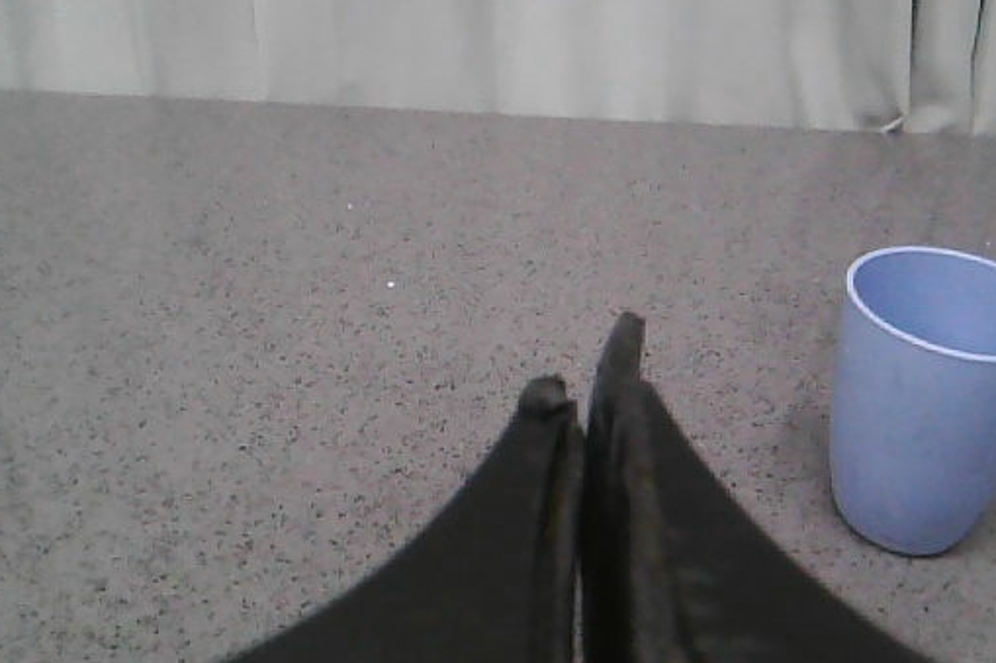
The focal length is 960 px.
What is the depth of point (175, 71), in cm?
77.4
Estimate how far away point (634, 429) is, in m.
0.10
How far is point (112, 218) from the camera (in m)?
0.59
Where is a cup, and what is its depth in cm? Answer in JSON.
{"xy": [914, 439], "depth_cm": 34.5}
